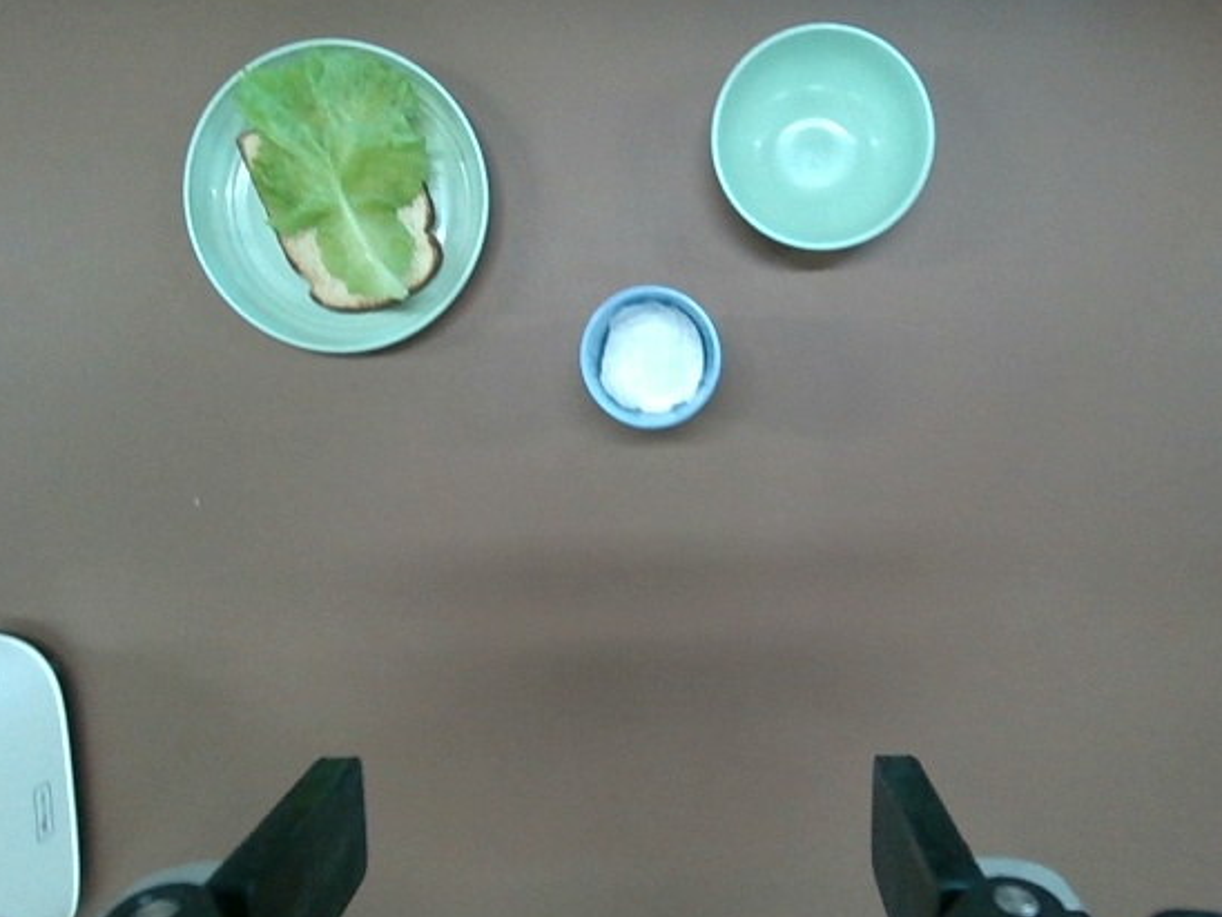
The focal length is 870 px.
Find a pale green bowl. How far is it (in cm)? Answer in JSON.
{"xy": [826, 128], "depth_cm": 56.2}
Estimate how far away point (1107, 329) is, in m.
0.58
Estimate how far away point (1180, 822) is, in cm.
61.1
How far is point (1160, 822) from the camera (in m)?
0.61
